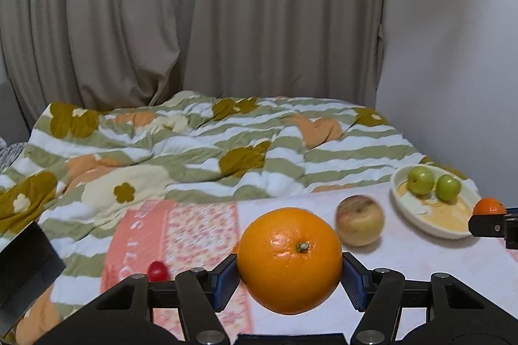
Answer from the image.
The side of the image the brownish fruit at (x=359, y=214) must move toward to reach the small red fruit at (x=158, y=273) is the left.
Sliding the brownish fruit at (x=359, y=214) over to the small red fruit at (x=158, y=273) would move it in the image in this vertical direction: down.
